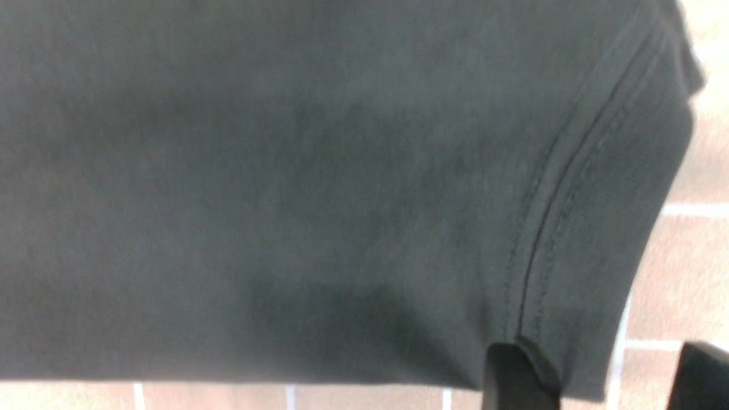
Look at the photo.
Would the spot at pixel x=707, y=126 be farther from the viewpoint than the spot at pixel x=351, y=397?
Nope.
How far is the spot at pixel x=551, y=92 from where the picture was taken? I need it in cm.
15.5
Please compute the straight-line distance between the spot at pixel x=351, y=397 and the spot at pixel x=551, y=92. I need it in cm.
10.5
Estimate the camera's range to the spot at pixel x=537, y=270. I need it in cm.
16.2
